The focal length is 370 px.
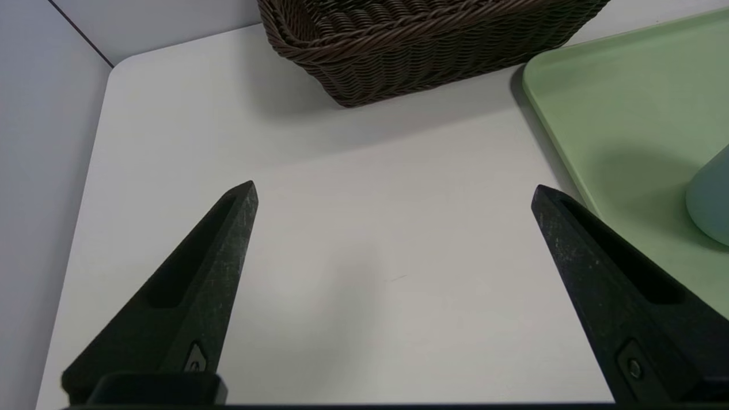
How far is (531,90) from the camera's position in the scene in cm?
32.1

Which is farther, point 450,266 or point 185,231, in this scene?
point 185,231

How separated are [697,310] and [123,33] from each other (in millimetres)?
540

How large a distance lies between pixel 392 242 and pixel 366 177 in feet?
0.211

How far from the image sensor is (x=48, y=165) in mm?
339

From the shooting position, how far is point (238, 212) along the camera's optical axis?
0.346 feet

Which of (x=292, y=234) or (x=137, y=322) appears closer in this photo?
(x=137, y=322)

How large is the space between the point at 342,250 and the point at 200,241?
200mm

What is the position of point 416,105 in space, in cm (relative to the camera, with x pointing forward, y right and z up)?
(34.8, 4.8, 9.3)

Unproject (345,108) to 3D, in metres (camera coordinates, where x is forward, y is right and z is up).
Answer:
(0.359, -0.018, 0.093)

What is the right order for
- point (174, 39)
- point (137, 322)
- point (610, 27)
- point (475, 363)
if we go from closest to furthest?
point (137, 322) < point (475, 363) < point (610, 27) < point (174, 39)

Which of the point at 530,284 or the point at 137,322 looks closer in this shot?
the point at 137,322

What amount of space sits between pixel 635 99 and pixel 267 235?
33.2 cm

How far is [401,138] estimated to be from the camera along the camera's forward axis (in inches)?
13.09

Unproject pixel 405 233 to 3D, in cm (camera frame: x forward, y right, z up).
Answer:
(28.8, 3.2, -2.2)

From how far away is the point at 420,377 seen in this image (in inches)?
9.41

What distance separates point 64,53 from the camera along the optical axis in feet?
1.268

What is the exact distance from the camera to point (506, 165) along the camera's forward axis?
0.997 feet

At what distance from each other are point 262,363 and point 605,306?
0.231m

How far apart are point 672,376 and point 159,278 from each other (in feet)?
0.336

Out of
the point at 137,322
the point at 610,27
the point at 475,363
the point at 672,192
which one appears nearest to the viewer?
the point at 137,322

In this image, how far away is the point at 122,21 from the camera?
16.25 inches

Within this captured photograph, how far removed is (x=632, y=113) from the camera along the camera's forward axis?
12.11 inches
